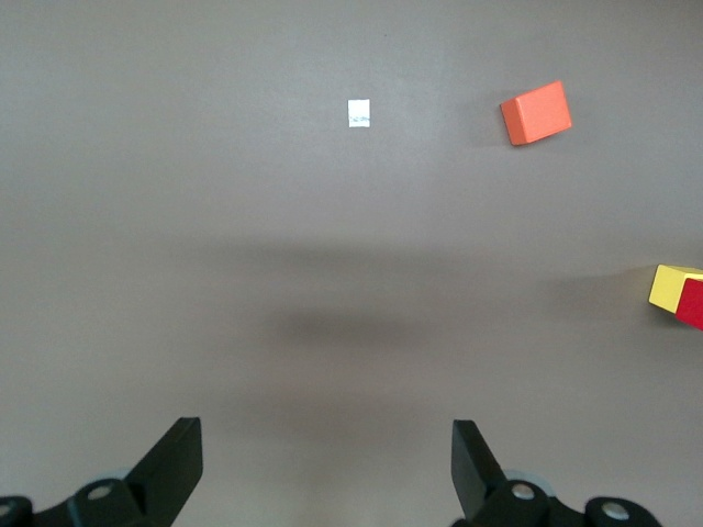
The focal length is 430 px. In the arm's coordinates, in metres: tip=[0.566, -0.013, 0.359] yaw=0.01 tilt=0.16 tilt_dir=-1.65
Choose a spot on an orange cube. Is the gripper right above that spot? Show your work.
Orange cube: at (535, 114)
Where the gripper would land: (350, 245)
Gap right in the picture ~ 0.196 m
Gap up in the picture ~ 0.143 m
Picture right, in the arm's axes = (cos(yaw), sin(yaw)) = (cos(0.01), sin(0.01)) = (1.000, 0.010)
Picture up, in the arm's axes = (-sin(yaw), cos(yaw)) = (-0.010, 1.000)
Move = gap right * picture right + gap up * picture up = 0.196 * (1.000, 0.010) + 0.143 * (-0.010, 1.000) = (0.195, 0.145) m
Target = tip + move = (0.566, -0.013) + (0.195, 0.145) = (0.761, 0.132) m
Length of the move = sqrt(0.195**2 + 0.145**2) = 0.243 m
Lined up (within 0.02 m)? 0.243 >= 0.02, so no
